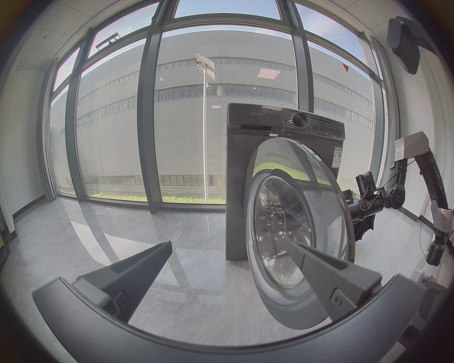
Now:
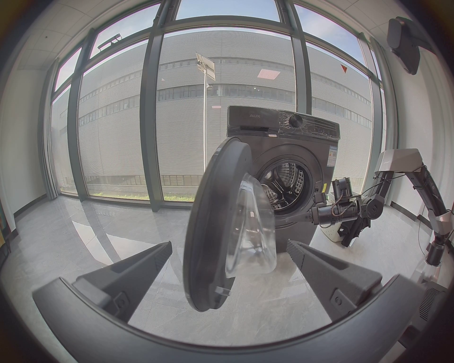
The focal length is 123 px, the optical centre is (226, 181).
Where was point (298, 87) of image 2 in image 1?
[300, 86]
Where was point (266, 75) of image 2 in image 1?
[266, 75]
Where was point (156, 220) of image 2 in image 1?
[154, 222]
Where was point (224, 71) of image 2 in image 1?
[223, 71]
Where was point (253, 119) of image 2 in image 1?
[254, 118]
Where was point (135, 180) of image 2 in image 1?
[135, 180]
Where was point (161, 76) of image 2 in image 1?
[160, 76]
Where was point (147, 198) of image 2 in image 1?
[145, 199]
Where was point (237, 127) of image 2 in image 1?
[238, 126]
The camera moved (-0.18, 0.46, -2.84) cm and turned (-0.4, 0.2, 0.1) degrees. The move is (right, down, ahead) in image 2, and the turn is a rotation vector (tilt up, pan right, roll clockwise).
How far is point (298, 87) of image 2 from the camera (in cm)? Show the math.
Same point in image 1: (300, 86)
Lens distortion: too large to triangulate
Estimated depth: about 89.0 cm
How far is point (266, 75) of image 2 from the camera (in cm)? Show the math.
Same point in image 1: (266, 75)
Lens distortion: too large to triangulate
Estimated depth: about 88.9 cm
